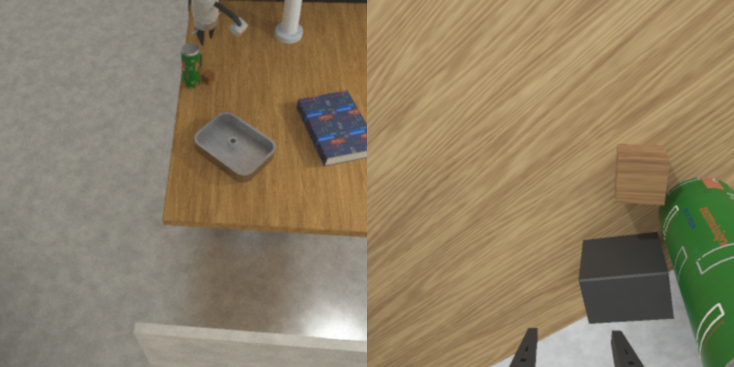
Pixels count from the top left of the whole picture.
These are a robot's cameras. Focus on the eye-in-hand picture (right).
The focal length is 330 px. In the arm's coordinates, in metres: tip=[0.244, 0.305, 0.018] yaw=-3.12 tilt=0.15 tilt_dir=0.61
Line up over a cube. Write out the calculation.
Cube: at (641, 174)
Going straight down, the gripper lands at: (587, 213)
Gap right in the image ~ 0.030 m
Gap up in the image ~ 0.044 m
Image right, in the arm's axes = (cos(yaw), sin(yaw)) = (cos(-3.12), sin(-3.12)) = (-1.000, -0.022)
Image up, in the arm's axes = (-sin(yaw), cos(yaw)) = (0.022, -1.000)
Move = gap right * image right + gap up * image up = 0.030 * (-1.000, -0.022) + 0.044 * (0.022, -1.000) = (-0.029, -0.045) m
New position = tip + move = (0.244, 0.305) + (-0.029, -0.045) = (0.215, 0.260) m
Distance to move = sqrt((-0.029)**2 + (-0.045)**2) = 0.054 m
Lined up before the move (within 0.02 m)? 0.054 >= 0.02, so no
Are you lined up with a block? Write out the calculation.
Block: at (624, 279)
Going straight down, the gripper lands at: (587, 213)
Gap right in the image ~ 0.027 m
Gap up in the image ~ -0.018 m
Image right, in the arm's axes = (cos(yaw), sin(yaw)) = (cos(-3.12), sin(-3.12)) = (-1.000, -0.022)
Image up, in the arm's axes = (-sin(yaw), cos(yaw)) = (0.022, -1.000)
Move = gap right * image right + gap up * image up = 0.027 * (-1.000, -0.022) + (-0.018) * (0.022, -1.000) = (-0.027, 0.017) m
New position = tip + move = (0.244, 0.305) + (-0.027, 0.017) = (0.217, 0.322) m
Distance to move = sqrt((-0.027)**2 + 0.017**2) = 0.032 m
Lined up (within 0.02 m)? 0.032 >= 0.02, so no
